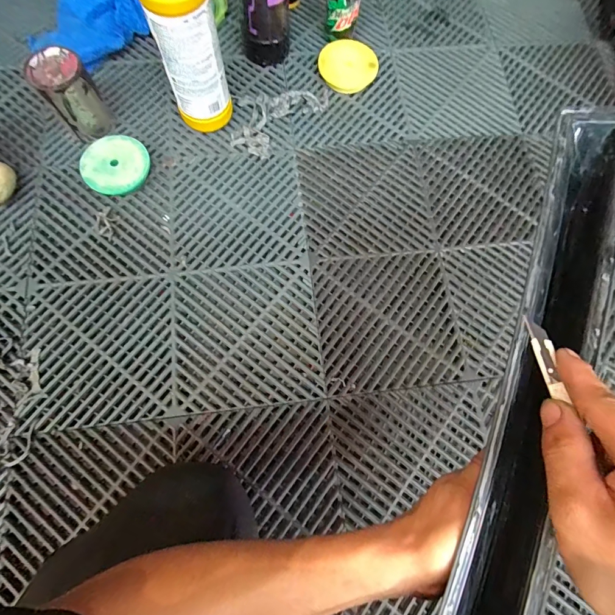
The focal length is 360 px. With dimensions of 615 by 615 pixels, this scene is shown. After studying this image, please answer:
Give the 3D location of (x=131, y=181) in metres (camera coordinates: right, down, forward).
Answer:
(-0.265, -0.190, 0.545)

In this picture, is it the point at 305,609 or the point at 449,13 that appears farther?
the point at 449,13

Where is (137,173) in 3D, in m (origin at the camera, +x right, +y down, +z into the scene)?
(-0.258, -0.202, 0.548)

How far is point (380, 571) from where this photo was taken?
246mm

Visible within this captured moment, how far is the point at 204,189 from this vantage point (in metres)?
0.566

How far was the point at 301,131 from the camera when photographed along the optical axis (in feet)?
1.975

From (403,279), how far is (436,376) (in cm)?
14.6

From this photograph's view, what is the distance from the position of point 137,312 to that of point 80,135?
305 mm

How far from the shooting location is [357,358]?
0.503 metres

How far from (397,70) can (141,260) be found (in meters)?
0.544

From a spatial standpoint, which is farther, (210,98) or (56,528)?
(210,98)

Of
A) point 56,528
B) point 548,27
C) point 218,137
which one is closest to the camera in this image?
point 56,528

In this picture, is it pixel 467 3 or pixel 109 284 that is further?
pixel 467 3

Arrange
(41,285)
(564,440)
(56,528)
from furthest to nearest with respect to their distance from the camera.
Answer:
(41,285) → (56,528) → (564,440)

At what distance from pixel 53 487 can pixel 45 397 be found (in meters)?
0.110

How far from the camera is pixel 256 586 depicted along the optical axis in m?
0.252

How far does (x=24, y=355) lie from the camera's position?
47.9cm

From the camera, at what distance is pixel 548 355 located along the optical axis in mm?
234

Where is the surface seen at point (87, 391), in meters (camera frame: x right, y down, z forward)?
(-0.288, 0.110, 0.473)

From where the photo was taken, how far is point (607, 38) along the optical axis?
0.686m

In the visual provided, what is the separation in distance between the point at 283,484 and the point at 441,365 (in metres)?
0.263

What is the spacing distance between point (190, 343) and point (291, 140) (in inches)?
14.29

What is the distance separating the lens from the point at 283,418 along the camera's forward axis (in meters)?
0.476
